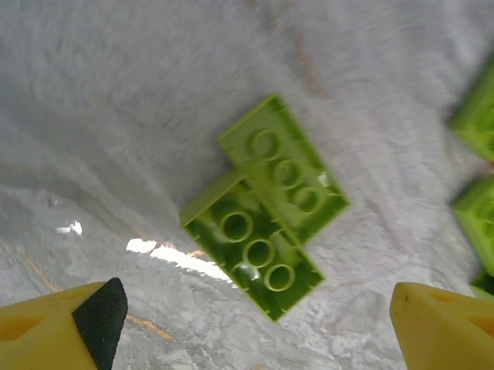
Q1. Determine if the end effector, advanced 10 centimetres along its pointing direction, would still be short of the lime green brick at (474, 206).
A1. no

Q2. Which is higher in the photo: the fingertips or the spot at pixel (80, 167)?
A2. In the photo, the spot at pixel (80, 167) appears higher than the fingertips.

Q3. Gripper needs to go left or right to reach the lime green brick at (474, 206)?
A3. For the lime green brick at (474, 206), it's right.

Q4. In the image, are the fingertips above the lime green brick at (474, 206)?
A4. No.

